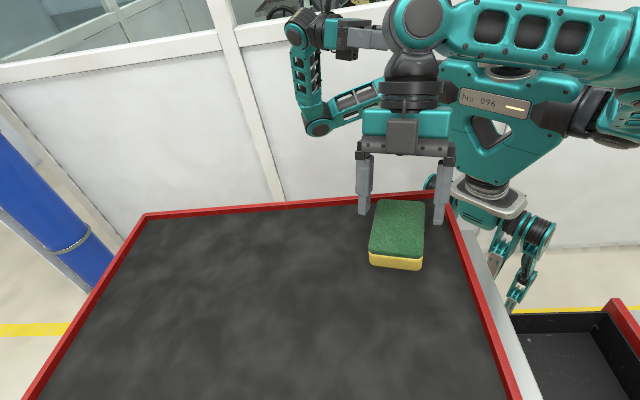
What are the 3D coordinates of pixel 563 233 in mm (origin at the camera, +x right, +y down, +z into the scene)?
(1294, 178, 1689)

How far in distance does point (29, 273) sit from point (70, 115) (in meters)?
1.634

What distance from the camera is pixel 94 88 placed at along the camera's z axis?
127.4cm

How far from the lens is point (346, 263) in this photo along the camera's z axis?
1.367 ft

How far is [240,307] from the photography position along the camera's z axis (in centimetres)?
39.2

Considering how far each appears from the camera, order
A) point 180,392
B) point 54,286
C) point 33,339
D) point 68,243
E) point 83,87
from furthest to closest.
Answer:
point 54,286
point 33,339
point 68,243
point 83,87
point 180,392

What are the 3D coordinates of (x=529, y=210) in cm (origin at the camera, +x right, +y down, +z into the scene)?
(104.9, 5.3, 159.2)

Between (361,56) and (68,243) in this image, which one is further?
(68,243)

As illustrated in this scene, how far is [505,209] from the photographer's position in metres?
0.908

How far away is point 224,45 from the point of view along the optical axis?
44.39 inches

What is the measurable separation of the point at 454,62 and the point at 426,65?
1.654ft

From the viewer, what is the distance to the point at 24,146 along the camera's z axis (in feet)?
11.255

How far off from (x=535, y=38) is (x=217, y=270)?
1.500 feet

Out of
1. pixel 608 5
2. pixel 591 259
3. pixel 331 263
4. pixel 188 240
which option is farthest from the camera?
pixel 591 259

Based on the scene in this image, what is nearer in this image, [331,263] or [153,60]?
[331,263]

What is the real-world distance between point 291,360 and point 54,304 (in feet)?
7.981

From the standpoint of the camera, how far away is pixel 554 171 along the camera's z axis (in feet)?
4.687

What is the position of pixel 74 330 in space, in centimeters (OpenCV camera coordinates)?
(-30.7, 16.3, 39.8)

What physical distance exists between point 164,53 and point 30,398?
113.6 centimetres

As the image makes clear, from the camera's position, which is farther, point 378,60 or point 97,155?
point 97,155

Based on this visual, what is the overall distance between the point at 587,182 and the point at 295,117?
1.363 metres

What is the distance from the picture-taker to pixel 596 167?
55.25 inches

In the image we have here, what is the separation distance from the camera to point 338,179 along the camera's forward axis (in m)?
1.522
